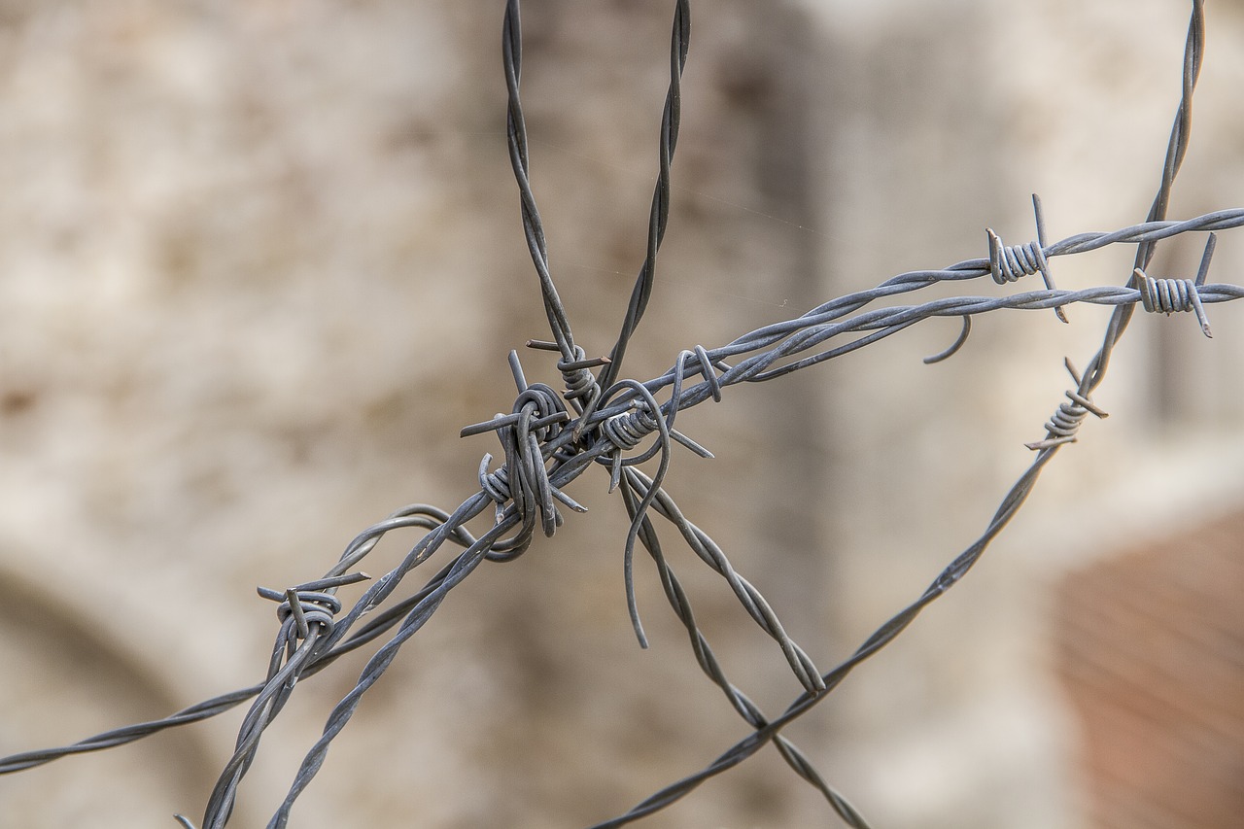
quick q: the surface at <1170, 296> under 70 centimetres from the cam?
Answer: yep
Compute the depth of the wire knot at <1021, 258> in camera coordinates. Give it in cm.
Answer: About 27.7 centimetres from the camera.
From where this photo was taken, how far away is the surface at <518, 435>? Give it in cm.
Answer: It's roughly 26.8 centimetres from the lens.
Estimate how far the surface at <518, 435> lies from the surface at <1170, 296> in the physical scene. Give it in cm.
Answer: Estimated: 15.2 centimetres.
